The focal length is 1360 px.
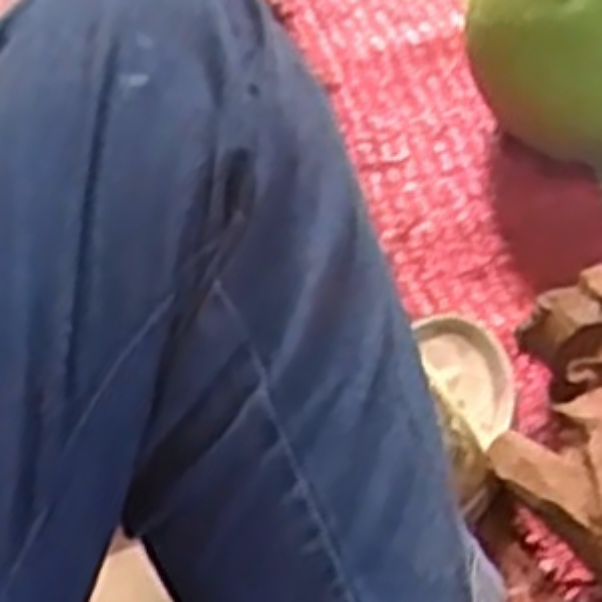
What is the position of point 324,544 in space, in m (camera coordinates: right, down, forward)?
(0.007, 0.076, 0.422)

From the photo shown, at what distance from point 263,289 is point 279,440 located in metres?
0.048

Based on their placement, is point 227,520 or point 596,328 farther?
point 596,328

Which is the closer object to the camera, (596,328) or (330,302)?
(330,302)

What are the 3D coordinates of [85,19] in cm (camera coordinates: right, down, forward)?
(-6.9, -8.9, 44.5)

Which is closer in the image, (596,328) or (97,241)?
(97,241)

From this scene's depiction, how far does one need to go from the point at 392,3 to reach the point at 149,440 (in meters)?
0.447

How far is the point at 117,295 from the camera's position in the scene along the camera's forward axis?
0.428 metres

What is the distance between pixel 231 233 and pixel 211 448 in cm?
6.8

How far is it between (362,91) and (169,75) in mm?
334

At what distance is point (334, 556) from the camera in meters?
0.422

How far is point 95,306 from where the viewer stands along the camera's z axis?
42.6 centimetres

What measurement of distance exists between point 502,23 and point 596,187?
109mm

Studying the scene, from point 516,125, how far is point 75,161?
33.0 centimetres

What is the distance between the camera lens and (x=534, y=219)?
0.753 m

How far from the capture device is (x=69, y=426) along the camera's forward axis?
412 millimetres

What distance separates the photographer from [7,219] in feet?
1.379

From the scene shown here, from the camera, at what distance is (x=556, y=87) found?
63.9cm

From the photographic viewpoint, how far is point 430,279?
685 millimetres

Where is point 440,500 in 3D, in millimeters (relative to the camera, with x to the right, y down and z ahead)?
(47, 67, 453)

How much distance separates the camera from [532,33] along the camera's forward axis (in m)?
0.646
